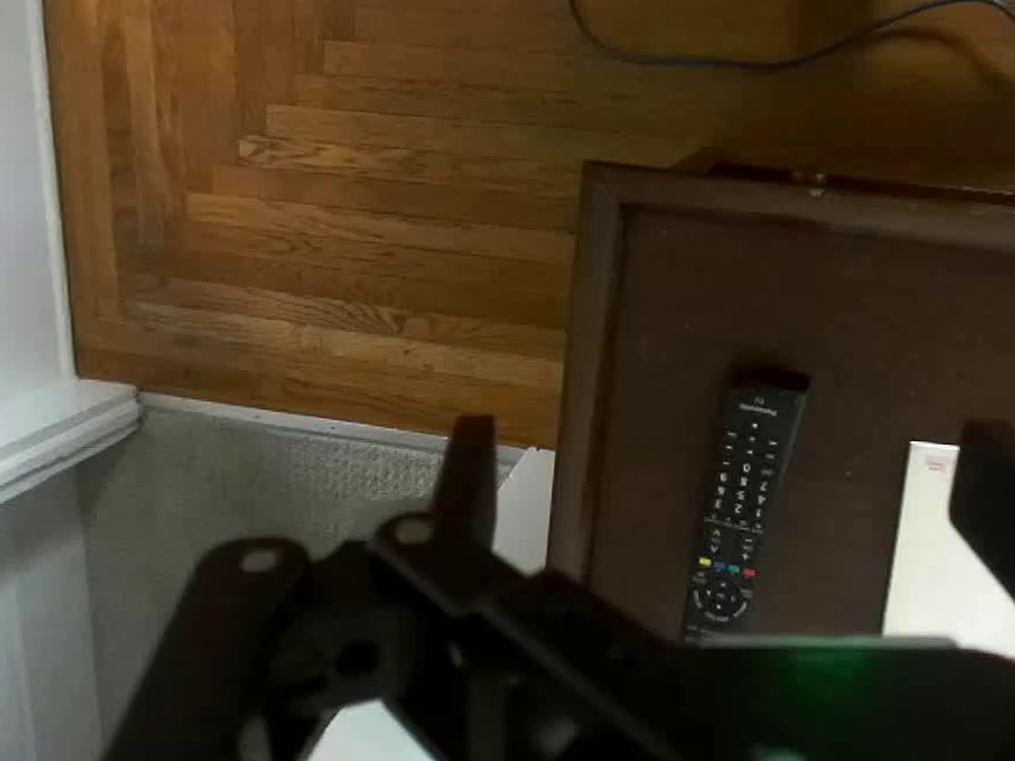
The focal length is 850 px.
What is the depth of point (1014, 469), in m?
0.140
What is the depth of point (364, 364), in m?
1.496
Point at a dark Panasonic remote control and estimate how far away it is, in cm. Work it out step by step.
Position in the image: (765, 398)
Edges: (705, 499), (768, 513)
Apparent size = sqrt((768 - 705)^2 + (513 - 499)^2) = 65 px
Real size: about 4.8 cm
Depth = focal length * real size / apparent size = 850 * 4.8 / 65 = 62.8 cm
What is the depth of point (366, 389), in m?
1.509
